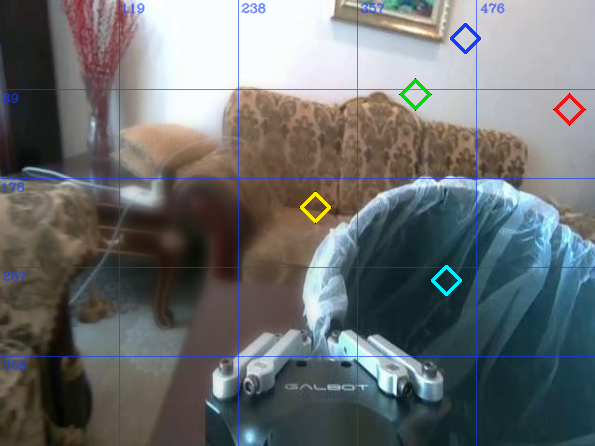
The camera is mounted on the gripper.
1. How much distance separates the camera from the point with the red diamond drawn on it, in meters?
2.34 meters
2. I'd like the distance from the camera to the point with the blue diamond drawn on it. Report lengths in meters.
2.19 meters
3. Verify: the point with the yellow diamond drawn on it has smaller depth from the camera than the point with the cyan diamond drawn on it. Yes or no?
No
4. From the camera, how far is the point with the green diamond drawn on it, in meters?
2.24 meters
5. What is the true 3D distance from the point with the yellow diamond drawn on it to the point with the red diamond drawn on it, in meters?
2.12 meters
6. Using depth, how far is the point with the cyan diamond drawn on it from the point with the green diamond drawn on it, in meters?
2.25 meters
